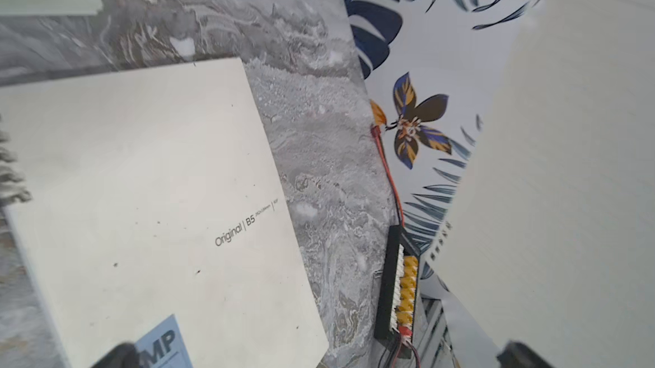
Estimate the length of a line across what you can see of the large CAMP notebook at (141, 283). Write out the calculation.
Physical size ≈ 18.6 cm
Edge pixels: (47, 315), (294, 233)
Size in the image = √((294 - 47)² + (315 - 233)²) = 260 px
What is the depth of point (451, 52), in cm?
53.2
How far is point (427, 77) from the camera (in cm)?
55.7
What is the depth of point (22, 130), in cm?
19.1
